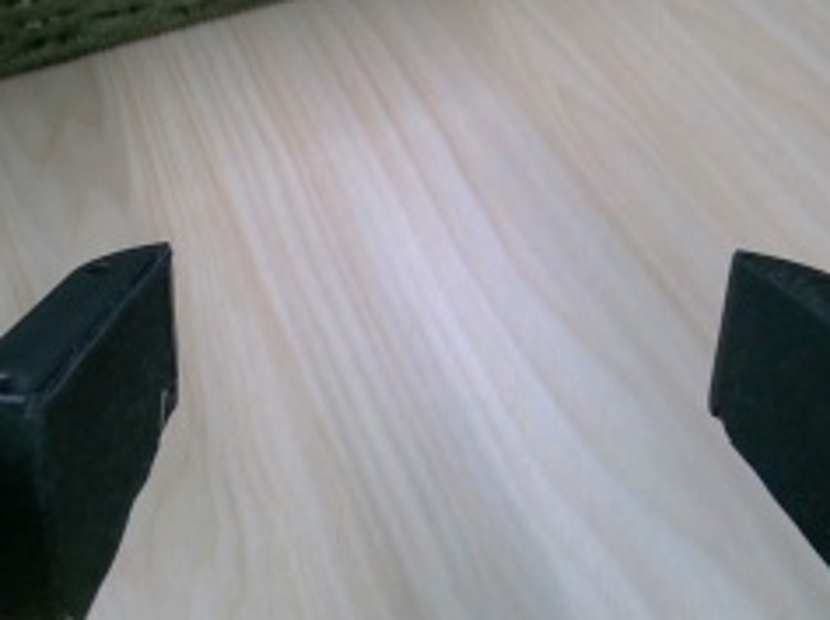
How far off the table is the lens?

20.7 centimetres.

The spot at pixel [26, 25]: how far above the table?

2.3 centimetres.

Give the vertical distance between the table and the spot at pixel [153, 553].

0.0 centimetres.

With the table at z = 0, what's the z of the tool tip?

11.0 centimetres.

